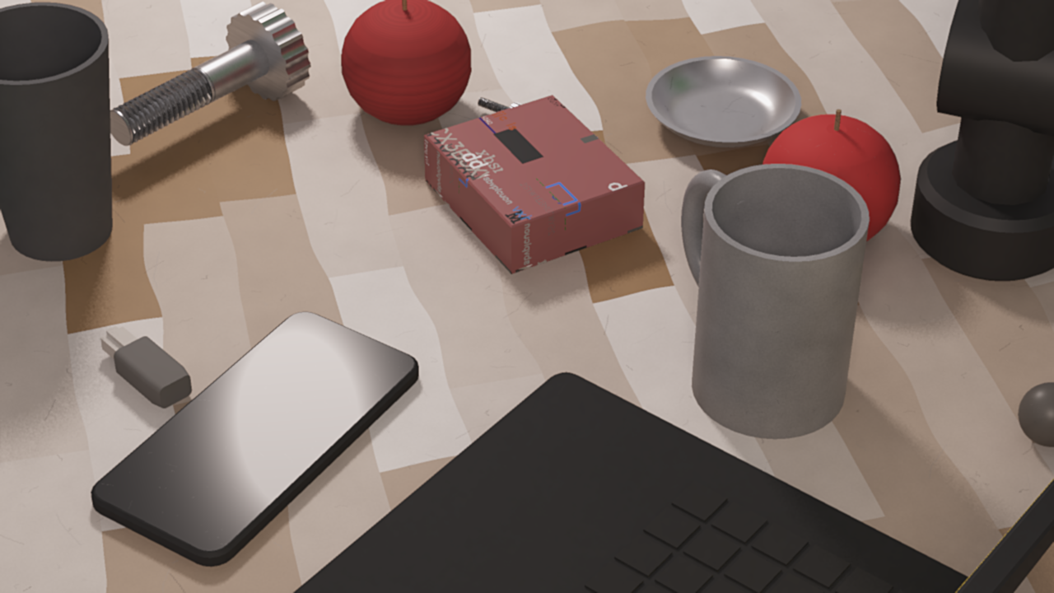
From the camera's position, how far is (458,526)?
0.823 metres

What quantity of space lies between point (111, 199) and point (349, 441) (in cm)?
19.3

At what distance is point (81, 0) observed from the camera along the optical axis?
1.153m

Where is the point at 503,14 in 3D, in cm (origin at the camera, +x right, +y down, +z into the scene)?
(-1.3, -15.4, 114.5)

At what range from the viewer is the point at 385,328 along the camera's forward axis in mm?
936

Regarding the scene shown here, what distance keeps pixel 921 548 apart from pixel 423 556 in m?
0.197

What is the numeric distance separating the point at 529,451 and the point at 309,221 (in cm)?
20.2

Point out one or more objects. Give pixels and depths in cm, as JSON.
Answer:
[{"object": "plug", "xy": [147, 367], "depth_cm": 89.3}, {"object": "bolt", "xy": [248, 61], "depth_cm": 105.1}]

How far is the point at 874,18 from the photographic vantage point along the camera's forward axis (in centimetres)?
114.4

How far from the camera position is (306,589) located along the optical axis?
797 mm

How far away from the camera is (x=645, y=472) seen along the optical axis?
2.781ft

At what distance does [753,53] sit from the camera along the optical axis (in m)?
1.115

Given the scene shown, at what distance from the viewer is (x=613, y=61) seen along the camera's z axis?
43.65 inches

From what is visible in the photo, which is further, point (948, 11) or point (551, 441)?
point (948, 11)

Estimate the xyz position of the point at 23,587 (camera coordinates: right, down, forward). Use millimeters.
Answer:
(-195, 113, 812)

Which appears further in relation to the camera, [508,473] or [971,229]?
[971,229]

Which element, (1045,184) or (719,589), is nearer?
(719,589)

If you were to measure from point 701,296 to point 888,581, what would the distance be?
0.143 meters
